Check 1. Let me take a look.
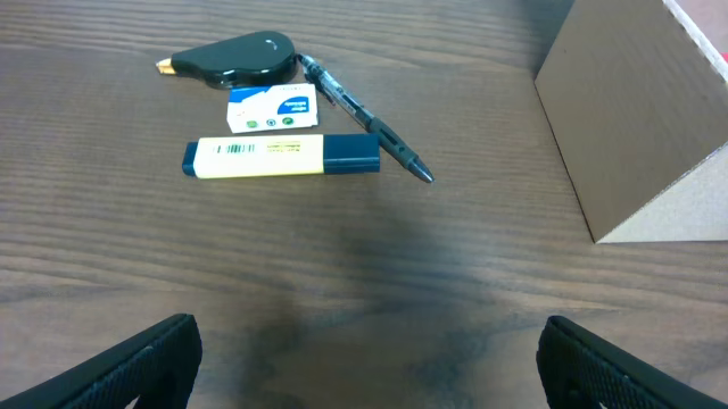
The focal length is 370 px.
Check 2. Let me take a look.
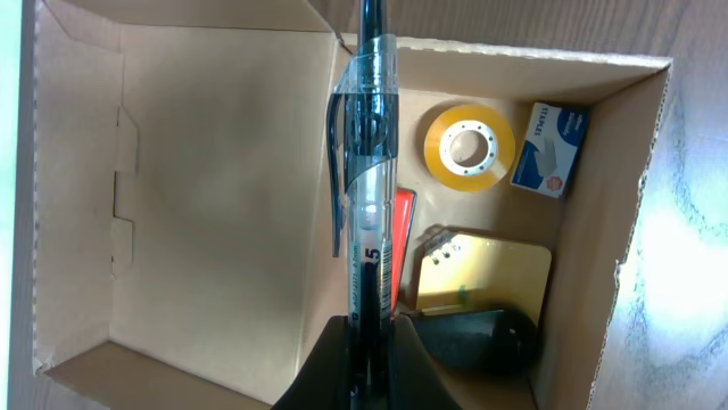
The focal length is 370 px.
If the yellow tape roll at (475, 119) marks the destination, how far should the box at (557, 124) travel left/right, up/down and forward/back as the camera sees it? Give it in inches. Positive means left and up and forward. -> (1.8, 0.2, 0.4)
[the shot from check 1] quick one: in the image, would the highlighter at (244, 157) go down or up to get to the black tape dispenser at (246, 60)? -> up
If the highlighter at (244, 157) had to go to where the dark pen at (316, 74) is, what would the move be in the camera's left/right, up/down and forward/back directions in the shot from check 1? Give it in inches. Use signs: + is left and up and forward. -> (-1.4, 2.5, 1.8)
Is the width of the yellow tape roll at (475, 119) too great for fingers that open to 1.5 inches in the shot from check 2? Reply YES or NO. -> YES
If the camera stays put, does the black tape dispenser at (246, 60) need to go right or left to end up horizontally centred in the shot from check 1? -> right
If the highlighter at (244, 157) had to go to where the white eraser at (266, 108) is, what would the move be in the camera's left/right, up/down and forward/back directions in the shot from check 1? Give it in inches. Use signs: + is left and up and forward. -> (-0.3, 1.3, 0.7)
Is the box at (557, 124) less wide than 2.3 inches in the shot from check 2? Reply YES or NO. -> YES
